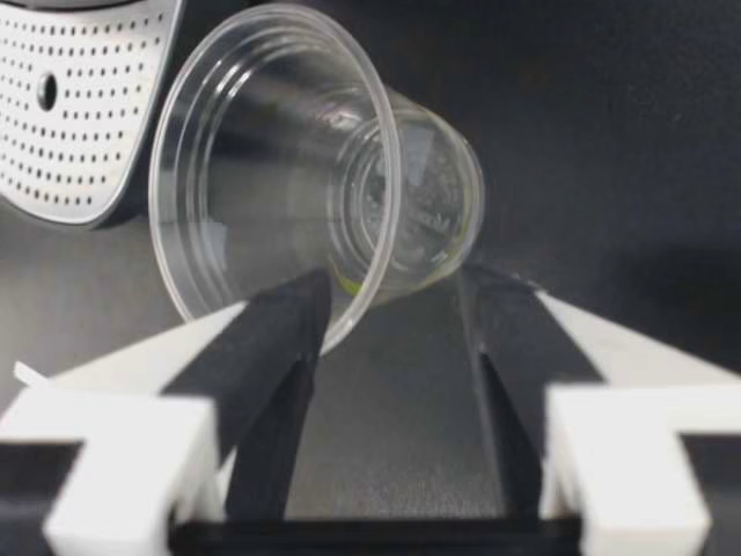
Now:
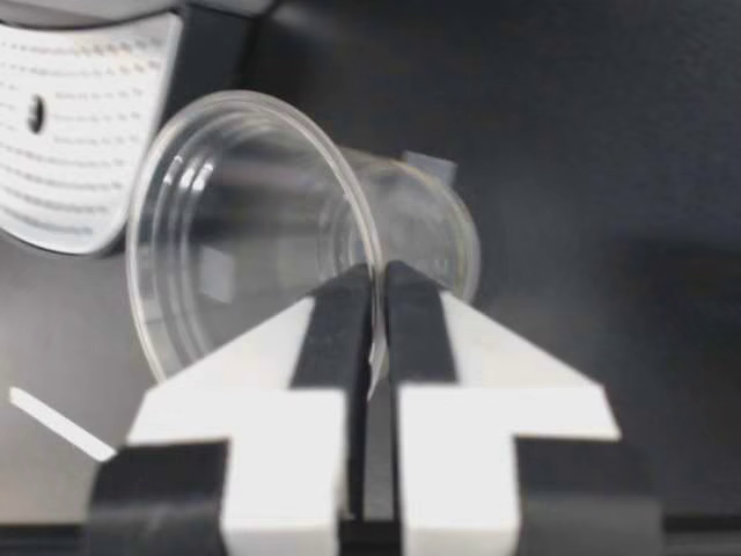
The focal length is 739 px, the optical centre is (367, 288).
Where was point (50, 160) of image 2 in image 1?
[59, 135]
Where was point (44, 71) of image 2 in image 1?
[58, 50]
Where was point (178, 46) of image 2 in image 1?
[181, 22]
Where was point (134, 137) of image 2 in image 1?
[136, 108]
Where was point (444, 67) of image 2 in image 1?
[428, 42]
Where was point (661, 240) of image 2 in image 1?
[626, 201]
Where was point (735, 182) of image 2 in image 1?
[696, 142]
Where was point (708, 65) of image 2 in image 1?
[672, 31]
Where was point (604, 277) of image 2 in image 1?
[572, 238]
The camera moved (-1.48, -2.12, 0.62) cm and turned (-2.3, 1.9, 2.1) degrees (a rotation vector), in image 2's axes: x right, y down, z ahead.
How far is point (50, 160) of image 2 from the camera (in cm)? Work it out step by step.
In image 1: (59, 135)
Lens distortion: small
Corrected for the turn = (59, 135) rotated by (2.3, -1.9, -2.1) degrees = (21, 113)
Parallax in y = 113 − 160 = -47 px
Pixels from centre = 113 − 288 = -175 px
Depth = (focal length × move down − pixels from centre × move ahead) / parallax = (739 × (-2.12) − (-175) × 0.62) / (-47) = (-1566.68 − (-108.5)) / (-47) = -1458.18 / (-47) = 31.0 cm
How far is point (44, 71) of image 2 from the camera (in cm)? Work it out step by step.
In image 1: (58, 50)
Lens distortion: small
Corrected for the turn = (58, 50) rotated by (2.3, -1.9, -2.1) degrees = (15, 25)
Parallax in y = 25 − 71 = -46 px
Pixels from centre = 25 − 288 = -263 px
Depth = (focal length × move down − pixels from centre × move ahead) / parallax = (739 × (-2.12) − (-263) × 0.62) / (-46) = (-1566.68 − (-163.06)) / (-46) = -1403.62 / (-46) = 30.5 cm
